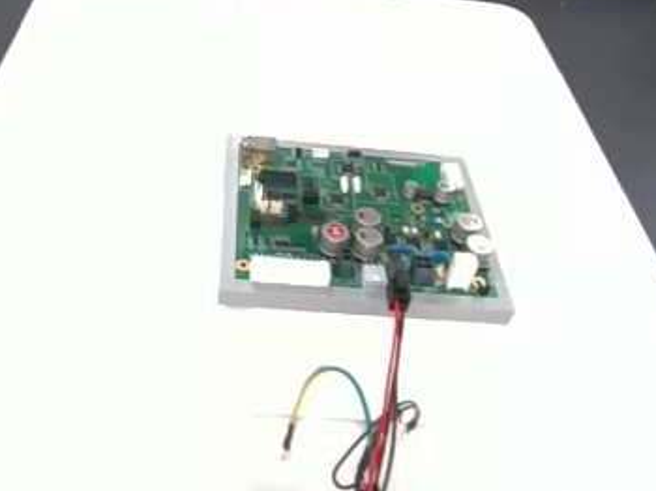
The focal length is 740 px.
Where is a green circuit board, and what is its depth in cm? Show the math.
Pixel: (291, 203)
Endpoints: (236, 208), (484, 227)
Apparent size = sqrt((484 - 236)**2 + (227 - 208)**2) = 249 px
True size ~ 18.2 cm
Distance = focal length * true size / apparent size = 740 * 18.2 / 249 = 54.1 cm
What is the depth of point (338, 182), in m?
0.568
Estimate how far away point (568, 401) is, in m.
0.634
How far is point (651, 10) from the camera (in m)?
3.011
